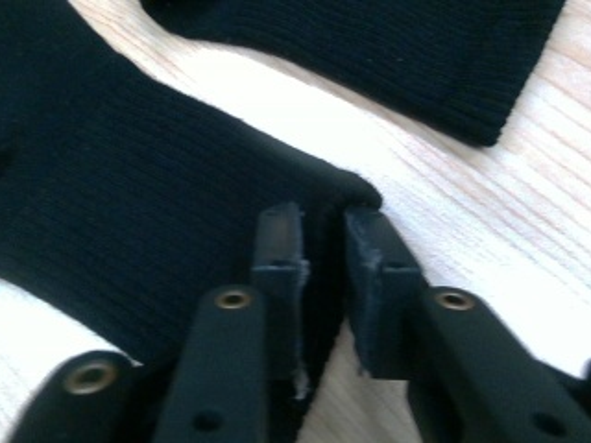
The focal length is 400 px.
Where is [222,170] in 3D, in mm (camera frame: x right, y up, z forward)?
(-19, 13, 106)

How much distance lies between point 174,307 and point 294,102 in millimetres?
77

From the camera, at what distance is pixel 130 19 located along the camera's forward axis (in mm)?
145

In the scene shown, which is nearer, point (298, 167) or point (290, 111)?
point (298, 167)

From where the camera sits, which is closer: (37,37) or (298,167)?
(298,167)

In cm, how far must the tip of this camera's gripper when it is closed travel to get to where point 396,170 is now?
3.6

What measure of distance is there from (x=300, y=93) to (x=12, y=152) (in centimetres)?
8.8

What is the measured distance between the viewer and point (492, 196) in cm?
12.1

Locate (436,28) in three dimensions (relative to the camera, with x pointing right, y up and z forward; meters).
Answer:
(0.049, 0.067, 0.140)

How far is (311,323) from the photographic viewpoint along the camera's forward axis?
0.090 m

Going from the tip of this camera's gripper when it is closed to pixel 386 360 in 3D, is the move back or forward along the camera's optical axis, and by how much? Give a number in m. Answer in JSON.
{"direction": "back", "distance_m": 0.035}

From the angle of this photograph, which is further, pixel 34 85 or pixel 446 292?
pixel 34 85

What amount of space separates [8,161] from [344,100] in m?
0.101

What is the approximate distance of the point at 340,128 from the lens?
0.422 feet

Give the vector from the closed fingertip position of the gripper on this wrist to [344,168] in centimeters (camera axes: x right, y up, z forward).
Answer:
(1.0, 2.2, 0.7)

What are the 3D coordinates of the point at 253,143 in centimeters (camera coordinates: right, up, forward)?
(-1.1, 2.1, 10.9)

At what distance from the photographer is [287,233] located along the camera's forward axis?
0.085 metres

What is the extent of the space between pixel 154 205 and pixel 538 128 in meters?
0.118

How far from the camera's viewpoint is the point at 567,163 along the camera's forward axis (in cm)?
12.4

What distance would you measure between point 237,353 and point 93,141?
0.273 ft

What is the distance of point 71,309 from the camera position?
0.091m

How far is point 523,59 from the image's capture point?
0.435 feet

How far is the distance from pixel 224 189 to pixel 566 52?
4.91 inches

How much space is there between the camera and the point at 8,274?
0.314ft

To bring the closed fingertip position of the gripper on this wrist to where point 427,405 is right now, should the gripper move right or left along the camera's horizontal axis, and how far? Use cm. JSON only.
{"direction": "right", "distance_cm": 1.7}

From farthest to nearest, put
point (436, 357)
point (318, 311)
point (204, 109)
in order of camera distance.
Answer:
point (204, 109) > point (318, 311) > point (436, 357)

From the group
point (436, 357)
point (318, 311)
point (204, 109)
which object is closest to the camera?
point (436, 357)
